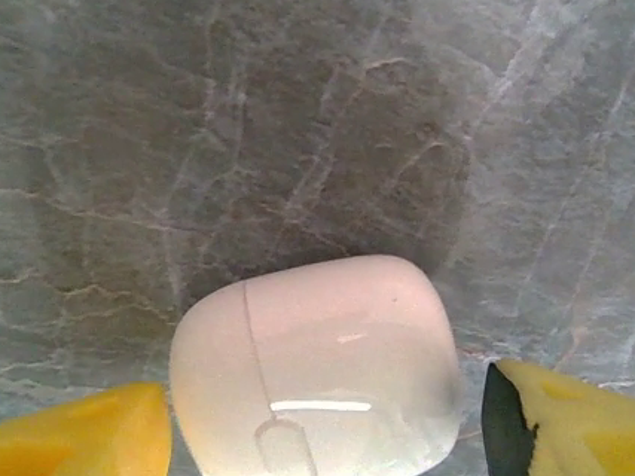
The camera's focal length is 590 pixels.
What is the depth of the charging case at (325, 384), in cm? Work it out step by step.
Physical size ≈ 4.5 cm
Edge pixels: (178, 421), (455, 352)
Size in the image = √((455 − 178)² + (421 − 352)²) = 285 px
Distance from the camera = focal length × physical size / size in the image = 590 × 4.5 / 285 = 9.3 cm
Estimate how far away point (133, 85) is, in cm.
8.1
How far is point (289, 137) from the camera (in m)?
0.09
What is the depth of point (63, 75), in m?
0.08
